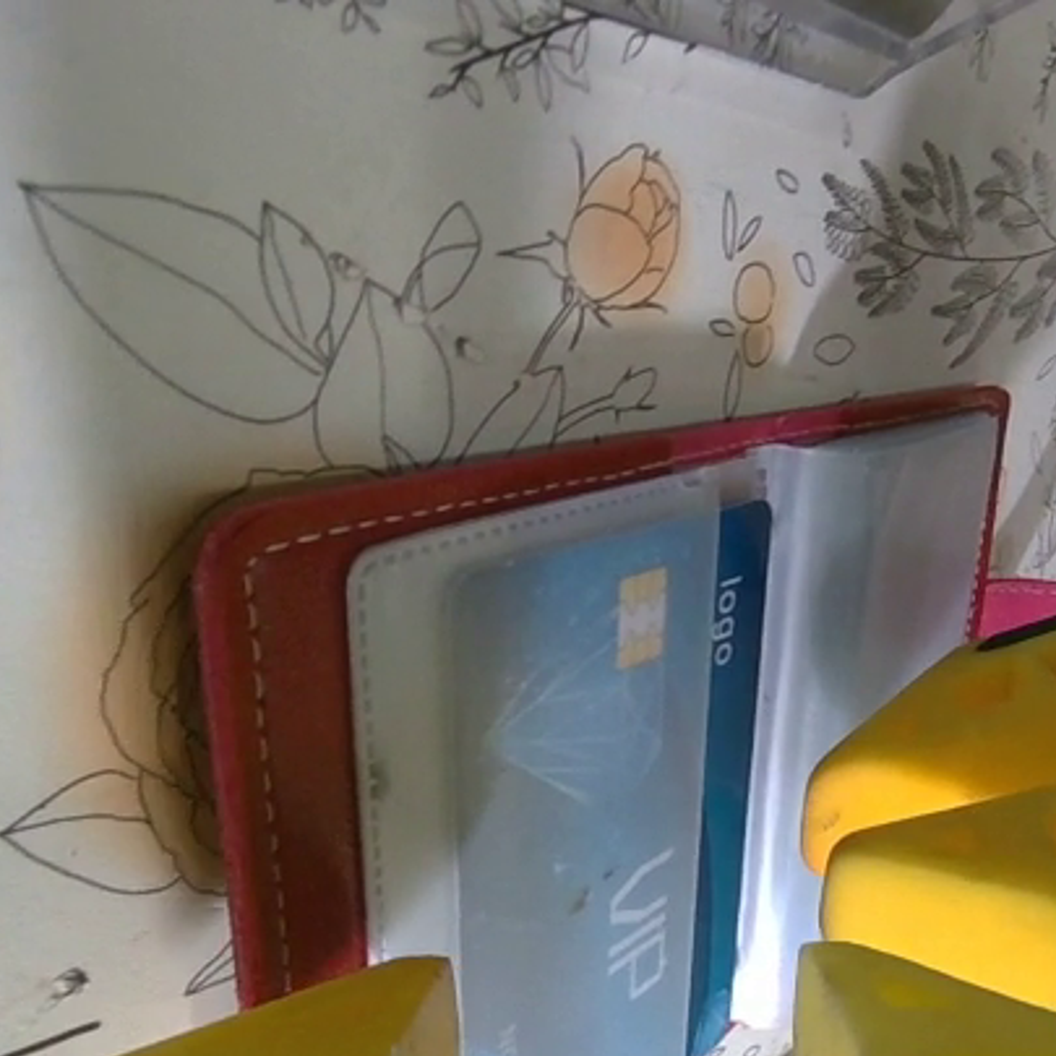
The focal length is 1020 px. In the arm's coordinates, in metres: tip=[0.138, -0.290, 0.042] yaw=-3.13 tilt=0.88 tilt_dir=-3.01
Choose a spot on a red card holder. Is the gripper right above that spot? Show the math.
Red card holder: at (275, 757)
Spot straight below the gripper: (474, 913)
Error right in the image ≈ -0.020 m
Error up in the image ≈ 0.026 m
Image right, in the arm's axes = (cos(yaw), sin(yaw)) = (cos(-3.13), sin(-3.13)) = (-1.000, -0.012)
Image up, in the arm's axes = (-sin(yaw), cos(yaw)) = (0.012, -1.000)
Move = error right × image right + error up × image up = -0.020 × (-1.000, -0.012) + 0.026 × (0.012, -1.000) = (0.020, -0.026) m
New position = tip + move = (0.138, -0.290) + (0.020, -0.026) = (0.158, -0.316) m
Length of the move = √(0.020² + (-0.026)²) = 0.033 m
Lined up (within 0.02 m)? 0.033 ≥ 0.02, so no
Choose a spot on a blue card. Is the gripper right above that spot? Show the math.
Blue card: at (574, 783)
Spot straight below the gripper: (474, 913)
Error right in the image ≈ 0.015 m
Error up in the image ≈ 0.009 m
Image right, in the arm's axes = (cos(yaw), sin(yaw)) = (cos(-3.13), sin(-3.13)) = (-1.000, -0.012)
Image up, in the arm's axes = (-sin(yaw), cos(yaw)) = (0.012, -1.000)
Move = error right × image right + error up × image up = 0.015 × (-1.000, -0.012) + 0.009 × (0.012, -1.000) = (-0.015, -0.009) m
New position = tip + move = (0.138, -0.290) + (-0.015, -0.009) = (0.123, -0.299) m
Length of the move = √((-0.015)² + (-0.009)²) = 0.017 m
Lined up (within 0.02 m)? 0.017 < 0.02, so yes
